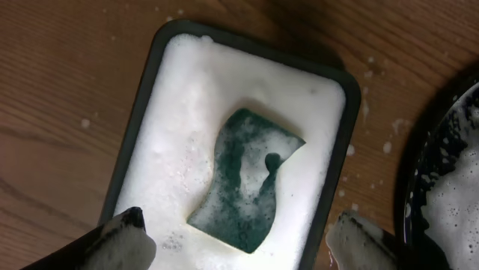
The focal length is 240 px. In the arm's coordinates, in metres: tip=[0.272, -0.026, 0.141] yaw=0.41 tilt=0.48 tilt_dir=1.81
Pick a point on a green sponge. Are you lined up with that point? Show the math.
Green sponge: at (247, 180)
Where the gripper would land: (229, 176)
Gap right in the image ≈ 0.015 m
Gap up in the image ≈ -0.002 m
Image right, in the arm's axes = (cos(yaw), sin(yaw)) = (cos(0.41), sin(0.41)) = (0.917, 0.399)
Image up, in the arm's axes = (-sin(yaw), cos(yaw)) = (-0.399, 0.917)
Move = gap right · image right + gap up · image up = 0.015 · (0.917, 0.399) + (-0.002) · (-0.399, 0.917) = (0.015, 0.004) m
Goal = tip + move = (0.272, -0.026) + (0.015, 0.004) = (0.287, -0.022) m
Length of the move = √(0.015² + 0.004²) = 0.016 m
Lined up (within 0.02 m)? 0.016 < 0.02, so yes
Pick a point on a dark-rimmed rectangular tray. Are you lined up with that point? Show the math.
Dark-rimmed rectangular tray: at (142, 112)
Where the gripper would land: (229, 176)
Gap right in the image ≈ -0.077 m
Gap up in the image ≈ 0.055 m
Image right, in the arm's axes = (cos(yaw), sin(yaw)) = (cos(0.41), sin(0.41)) = (0.917, 0.399)
Image up, in the arm's axes = (-sin(yaw), cos(yaw)) = (-0.399, 0.917)
Move = gap right · image right + gap up · image up = -0.077 · (0.917, 0.399) + 0.055 · (-0.399, 0.917) = (-0.093, 0.020) m
Goal = tip + move = (0.272, -0.026) + (-0.093, 0.020) = (0.179, -0.006) m
Length of the move = √((-0.093)² + 0.020²) = 0.095 m
Lined up (within 0.02 m)? 0.095 ≥ 0.02, so no
